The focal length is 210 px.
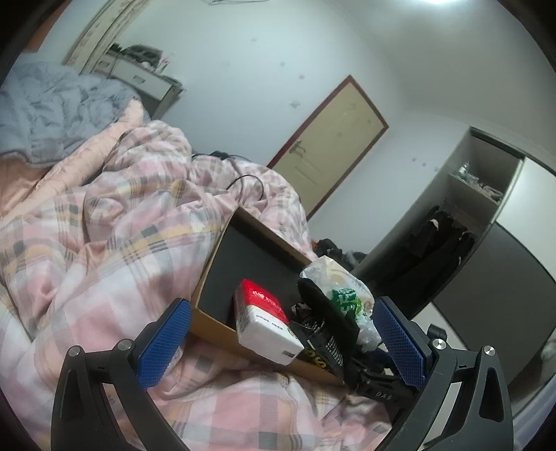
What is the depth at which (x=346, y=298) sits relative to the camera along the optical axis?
0.291m

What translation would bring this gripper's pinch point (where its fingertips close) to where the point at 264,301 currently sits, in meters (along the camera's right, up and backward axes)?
(-0.014, -0.029, -0.065)

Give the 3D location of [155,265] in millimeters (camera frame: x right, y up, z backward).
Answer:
(-91, -23, -138)

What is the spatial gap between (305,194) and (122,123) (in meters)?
2.215

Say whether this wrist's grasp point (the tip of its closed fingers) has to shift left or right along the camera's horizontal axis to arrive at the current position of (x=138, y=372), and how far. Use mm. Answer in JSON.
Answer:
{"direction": "left", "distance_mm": 49}

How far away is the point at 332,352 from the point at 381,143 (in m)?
2.770

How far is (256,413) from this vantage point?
11.8cm

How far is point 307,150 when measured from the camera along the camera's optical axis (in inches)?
86.53

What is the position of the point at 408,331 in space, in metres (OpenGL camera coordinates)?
(0.053, -0.040, -0.070)

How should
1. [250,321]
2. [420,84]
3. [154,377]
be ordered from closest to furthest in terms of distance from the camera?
[154,377] < [250,321] < [420,84]

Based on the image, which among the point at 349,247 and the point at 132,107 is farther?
the point at 349,247

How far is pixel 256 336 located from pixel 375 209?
7.265 feet

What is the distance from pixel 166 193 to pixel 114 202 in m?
0.081

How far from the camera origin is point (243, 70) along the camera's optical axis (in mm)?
1522

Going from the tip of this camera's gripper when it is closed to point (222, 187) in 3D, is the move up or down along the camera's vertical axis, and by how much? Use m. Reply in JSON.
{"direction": "up", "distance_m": 0.159}

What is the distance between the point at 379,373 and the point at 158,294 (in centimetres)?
24.1

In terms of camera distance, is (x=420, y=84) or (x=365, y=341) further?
(x=420, y=84)

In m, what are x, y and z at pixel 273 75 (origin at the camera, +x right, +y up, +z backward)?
(-0.058, 1.513, -1.622)

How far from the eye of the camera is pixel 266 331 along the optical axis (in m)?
0.144

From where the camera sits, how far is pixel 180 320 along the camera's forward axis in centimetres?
8.9

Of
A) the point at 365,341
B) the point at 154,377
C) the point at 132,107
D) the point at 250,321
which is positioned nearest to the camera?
the point at 154,377

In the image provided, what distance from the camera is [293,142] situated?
6.894 ft

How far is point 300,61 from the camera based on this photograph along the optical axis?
158.4cm

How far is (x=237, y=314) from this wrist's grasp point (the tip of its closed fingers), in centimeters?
7.7

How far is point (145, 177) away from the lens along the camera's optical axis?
279mm

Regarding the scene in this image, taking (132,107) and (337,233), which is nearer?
(132,107)

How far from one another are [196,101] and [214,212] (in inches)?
75.83
